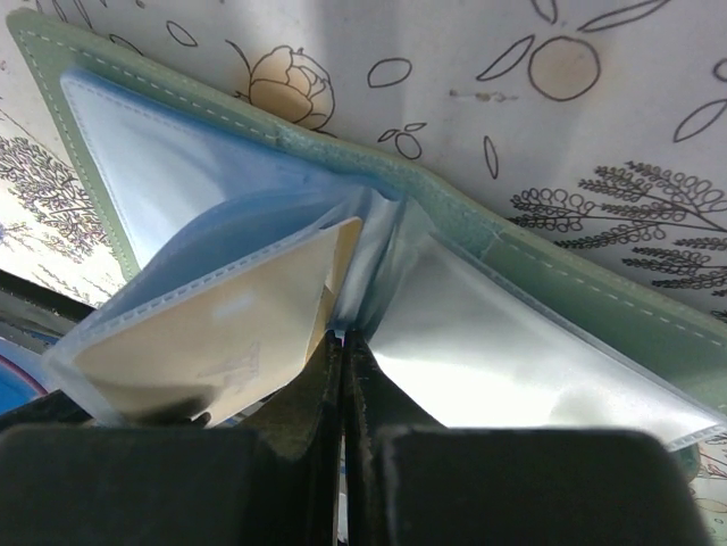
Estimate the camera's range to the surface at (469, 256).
10.0cm
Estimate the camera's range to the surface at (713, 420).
10.5cm
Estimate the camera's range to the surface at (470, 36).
6.9cm
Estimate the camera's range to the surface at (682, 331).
9.4cm
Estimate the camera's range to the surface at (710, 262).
8.2cm
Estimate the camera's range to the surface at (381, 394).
9.3cm
